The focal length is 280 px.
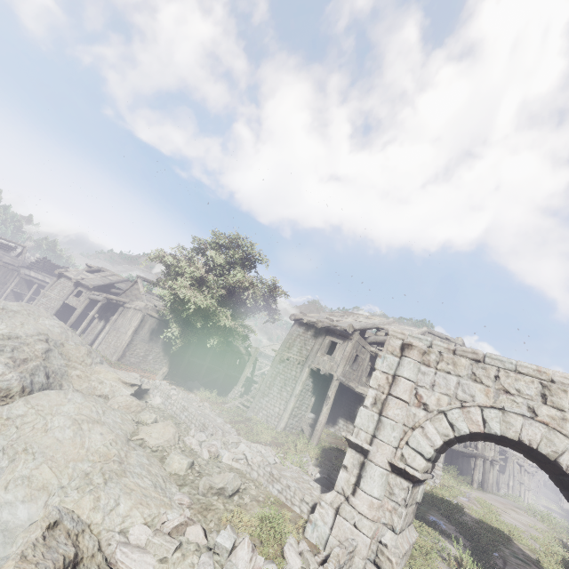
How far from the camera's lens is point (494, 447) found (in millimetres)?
26906

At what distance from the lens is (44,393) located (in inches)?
420

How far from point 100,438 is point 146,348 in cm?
1920

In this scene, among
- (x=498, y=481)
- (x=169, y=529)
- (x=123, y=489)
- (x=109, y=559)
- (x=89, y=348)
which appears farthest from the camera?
(x=498, y=481)

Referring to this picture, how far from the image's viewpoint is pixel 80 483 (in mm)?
6953

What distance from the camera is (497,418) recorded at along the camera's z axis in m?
7.34

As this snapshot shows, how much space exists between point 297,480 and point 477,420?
21.3 ft

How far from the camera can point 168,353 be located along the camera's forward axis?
93.6ft

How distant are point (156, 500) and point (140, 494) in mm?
436

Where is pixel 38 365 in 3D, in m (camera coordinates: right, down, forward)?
(-10.45, 3.46, 12.09)

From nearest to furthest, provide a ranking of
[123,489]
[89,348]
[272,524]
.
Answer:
[123,489] < [272,524] < [89,348]

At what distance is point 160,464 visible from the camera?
30.0 feet

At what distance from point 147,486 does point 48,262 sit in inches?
2261

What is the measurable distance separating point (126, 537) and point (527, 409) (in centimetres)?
992

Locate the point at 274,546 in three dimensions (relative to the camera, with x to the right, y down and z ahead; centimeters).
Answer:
(-26, 653, 710)

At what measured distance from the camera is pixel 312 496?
9.52 m

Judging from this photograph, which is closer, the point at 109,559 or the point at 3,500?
the point at 109,559

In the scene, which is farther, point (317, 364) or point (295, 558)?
point (317, 364)

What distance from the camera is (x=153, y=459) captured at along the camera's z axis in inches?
363

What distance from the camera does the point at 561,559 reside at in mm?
10469

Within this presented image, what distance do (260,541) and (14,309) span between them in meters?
25.6

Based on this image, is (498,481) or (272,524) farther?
(498,481)

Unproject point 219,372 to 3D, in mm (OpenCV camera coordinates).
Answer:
(-6995, 9374, 30453)
